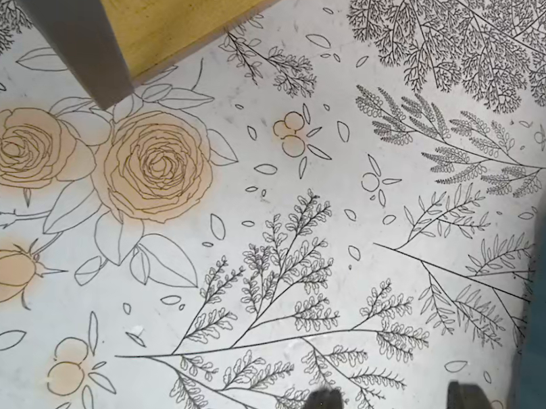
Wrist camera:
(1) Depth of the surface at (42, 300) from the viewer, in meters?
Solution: 0.179 m, roughly.
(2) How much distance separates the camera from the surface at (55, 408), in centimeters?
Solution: Maybe 17.9 cm.
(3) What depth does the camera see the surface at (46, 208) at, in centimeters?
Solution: It's roughly 17.9 cm from the lens.
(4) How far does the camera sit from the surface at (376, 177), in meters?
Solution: It's 0.196 m away.
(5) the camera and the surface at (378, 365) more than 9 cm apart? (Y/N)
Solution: Y
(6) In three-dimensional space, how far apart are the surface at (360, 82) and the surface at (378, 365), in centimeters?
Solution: Just about 11.4 cm.
